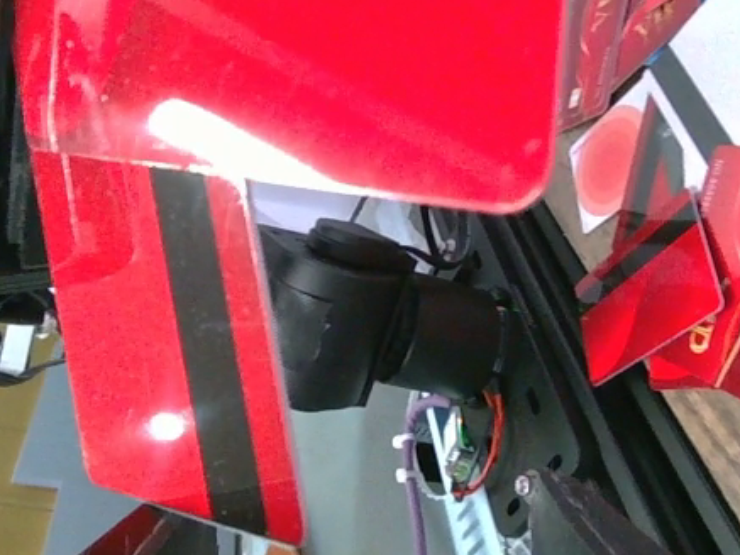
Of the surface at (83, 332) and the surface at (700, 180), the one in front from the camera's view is the surface at (83, 332).
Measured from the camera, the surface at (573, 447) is 28.8 centimeters away.
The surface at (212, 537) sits 7.6 centimeters from the camera.
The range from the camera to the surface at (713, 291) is 24.3 centimeters.
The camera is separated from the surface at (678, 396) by 25.7 centimeters.
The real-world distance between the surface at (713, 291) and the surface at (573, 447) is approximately 9.1 centimeters.
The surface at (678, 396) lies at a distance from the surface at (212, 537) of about 22.9 centimeters.
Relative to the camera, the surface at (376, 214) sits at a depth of 59.4 centimeters.
